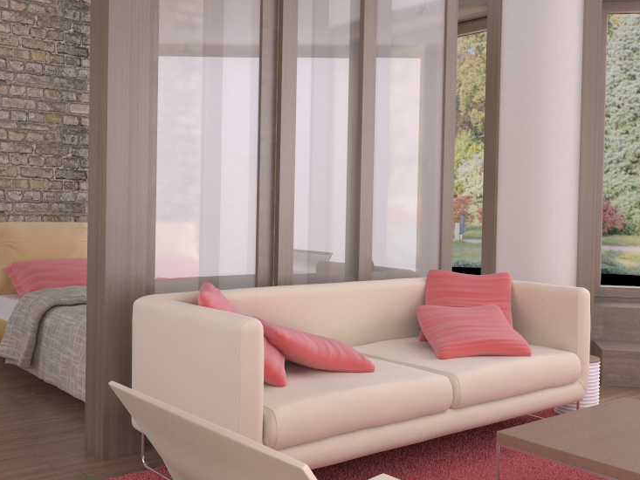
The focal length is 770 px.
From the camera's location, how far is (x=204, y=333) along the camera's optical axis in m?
2.88

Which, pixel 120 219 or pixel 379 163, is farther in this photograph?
pixel 379 163

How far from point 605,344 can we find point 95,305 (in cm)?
356

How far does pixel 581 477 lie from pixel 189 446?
2.42 meters

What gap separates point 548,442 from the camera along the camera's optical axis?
8.49 feet

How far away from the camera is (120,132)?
3435 millimetres

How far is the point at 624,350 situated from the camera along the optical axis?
5167mm

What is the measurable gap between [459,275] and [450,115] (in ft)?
3.56

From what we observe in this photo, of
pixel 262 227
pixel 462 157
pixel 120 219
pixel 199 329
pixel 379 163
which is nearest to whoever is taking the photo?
pixel 199 329

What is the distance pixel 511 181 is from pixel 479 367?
264 centimetres

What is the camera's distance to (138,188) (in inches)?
138

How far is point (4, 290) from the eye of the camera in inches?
220

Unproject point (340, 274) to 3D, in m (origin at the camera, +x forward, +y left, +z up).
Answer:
(4.41, -0.12, -0.20)

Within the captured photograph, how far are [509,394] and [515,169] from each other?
8.48ft

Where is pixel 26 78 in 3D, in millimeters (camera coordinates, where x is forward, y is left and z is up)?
(5954, 2277, 1250)

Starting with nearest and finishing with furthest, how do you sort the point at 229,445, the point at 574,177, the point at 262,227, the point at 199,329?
the point at 229,445 → the point at 199,329 → the point at 262,227 → the point at 574,177

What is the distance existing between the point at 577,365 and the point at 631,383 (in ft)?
4.69

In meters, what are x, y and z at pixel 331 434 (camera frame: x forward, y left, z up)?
(2.95, -0.04, -0.74)

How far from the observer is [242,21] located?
396 centimetres

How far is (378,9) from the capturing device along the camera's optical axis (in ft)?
14.6

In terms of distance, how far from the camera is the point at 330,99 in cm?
430

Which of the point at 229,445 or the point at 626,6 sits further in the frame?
the point at 626,6

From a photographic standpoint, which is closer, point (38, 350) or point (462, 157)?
point (38, 350)
